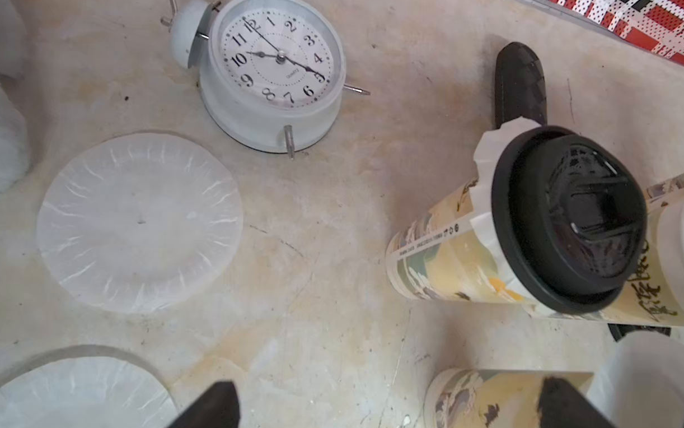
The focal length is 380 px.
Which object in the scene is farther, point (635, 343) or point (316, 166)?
point (316, 166)

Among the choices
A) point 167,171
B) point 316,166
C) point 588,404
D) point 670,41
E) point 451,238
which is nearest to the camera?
point 588,404

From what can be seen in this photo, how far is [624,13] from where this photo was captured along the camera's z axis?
1.780 ft

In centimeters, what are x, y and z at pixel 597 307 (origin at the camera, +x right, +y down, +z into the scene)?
(12.3, 4.2, 17.0)

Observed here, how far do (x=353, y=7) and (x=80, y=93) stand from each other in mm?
252

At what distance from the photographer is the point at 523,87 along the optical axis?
15.28 inches

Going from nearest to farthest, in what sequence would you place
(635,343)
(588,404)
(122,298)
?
(588,404) → (635,343) → (122,298)

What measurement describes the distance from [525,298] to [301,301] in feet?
0.57

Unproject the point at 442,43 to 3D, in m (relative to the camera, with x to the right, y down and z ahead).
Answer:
(0.117, -0.184, 0.412)

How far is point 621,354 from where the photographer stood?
0.539 ft

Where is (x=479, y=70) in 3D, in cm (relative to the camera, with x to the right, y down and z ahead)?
(16.5, -15.9, 42.1)

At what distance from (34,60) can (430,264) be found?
308 mm

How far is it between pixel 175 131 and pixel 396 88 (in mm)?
207

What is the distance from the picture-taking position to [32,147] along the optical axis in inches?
10.94

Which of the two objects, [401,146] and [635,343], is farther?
[401,146]

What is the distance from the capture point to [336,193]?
332 millimetres

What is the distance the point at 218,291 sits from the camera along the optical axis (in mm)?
290

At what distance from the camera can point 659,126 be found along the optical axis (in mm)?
510

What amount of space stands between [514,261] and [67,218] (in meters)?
0.28

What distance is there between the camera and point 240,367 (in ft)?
0.93

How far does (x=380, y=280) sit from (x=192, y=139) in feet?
0.61

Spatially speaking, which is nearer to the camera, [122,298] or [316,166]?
[122,298]

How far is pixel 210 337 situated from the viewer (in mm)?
282
